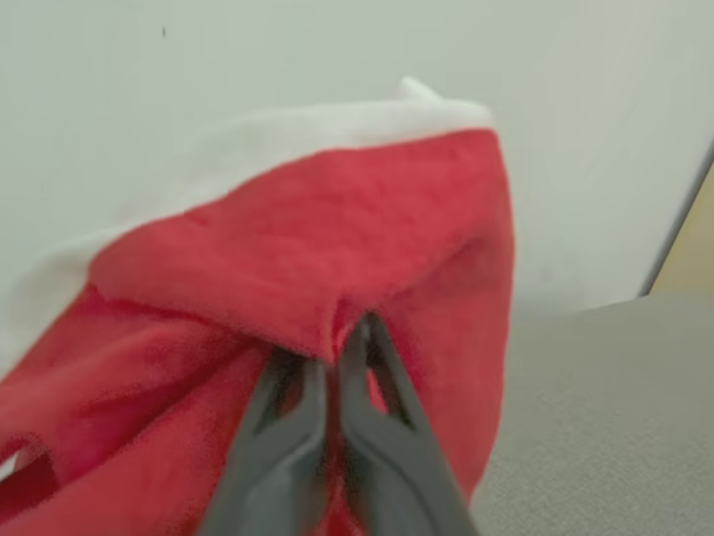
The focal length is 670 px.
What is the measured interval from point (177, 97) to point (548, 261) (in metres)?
0.829

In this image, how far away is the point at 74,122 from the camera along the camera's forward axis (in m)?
0.592

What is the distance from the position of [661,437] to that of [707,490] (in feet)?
0.249

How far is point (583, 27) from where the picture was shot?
1.052 m

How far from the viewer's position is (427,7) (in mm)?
822

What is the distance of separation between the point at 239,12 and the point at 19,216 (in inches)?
11.38

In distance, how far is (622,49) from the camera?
3.769ft

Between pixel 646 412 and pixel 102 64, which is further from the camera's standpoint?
pixel 646 412

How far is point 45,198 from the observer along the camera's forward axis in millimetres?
603

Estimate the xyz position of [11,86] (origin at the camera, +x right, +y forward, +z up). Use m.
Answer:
(-0.291, 0.543, 0.153)

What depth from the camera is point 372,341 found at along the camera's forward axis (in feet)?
0.331

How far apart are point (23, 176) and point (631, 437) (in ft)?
2.047

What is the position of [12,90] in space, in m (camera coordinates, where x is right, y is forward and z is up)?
(-0.291, 0.546, 0.151)

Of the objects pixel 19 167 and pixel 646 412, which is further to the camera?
pixel 646 412

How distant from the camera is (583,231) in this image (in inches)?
52.19

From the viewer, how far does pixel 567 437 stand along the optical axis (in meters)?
0.636

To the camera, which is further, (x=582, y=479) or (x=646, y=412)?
(x=646, y=412)

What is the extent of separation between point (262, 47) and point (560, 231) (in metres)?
0.759

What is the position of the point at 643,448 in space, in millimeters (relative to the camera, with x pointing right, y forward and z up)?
(273, 646, -171)

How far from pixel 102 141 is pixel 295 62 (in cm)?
22.9

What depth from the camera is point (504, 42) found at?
944mm
